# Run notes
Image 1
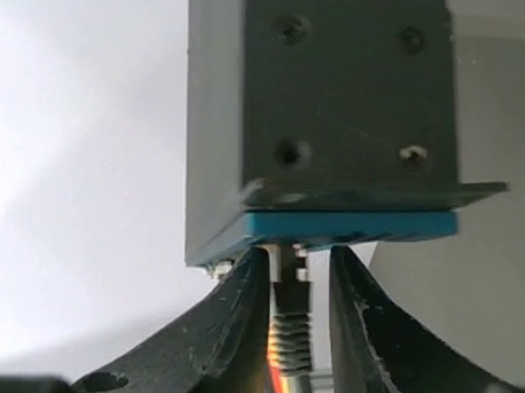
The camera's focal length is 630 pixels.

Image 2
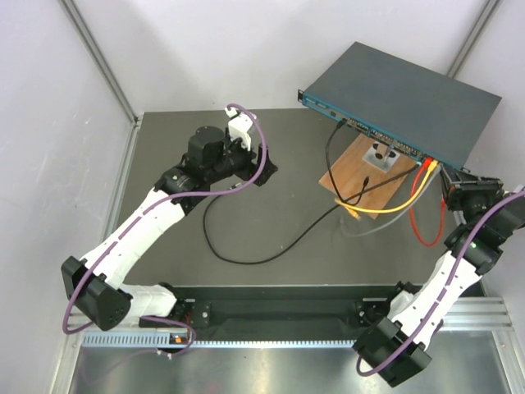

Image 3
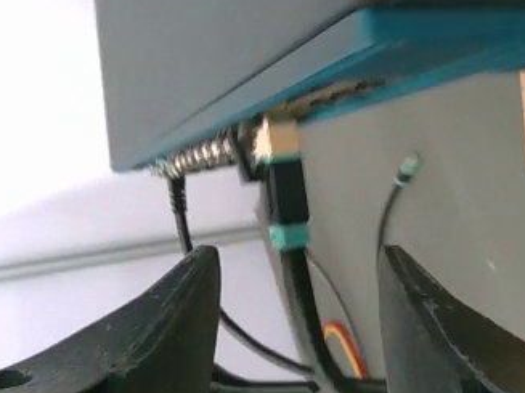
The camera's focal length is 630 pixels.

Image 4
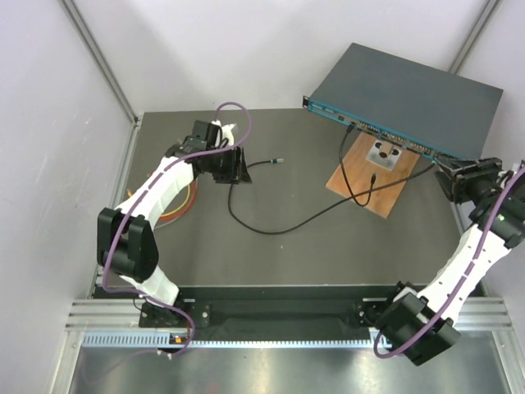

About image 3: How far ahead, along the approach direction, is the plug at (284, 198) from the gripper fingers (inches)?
The remaining forward travel before the fingers are even with the plug at (284, 198) is 0.4 in.
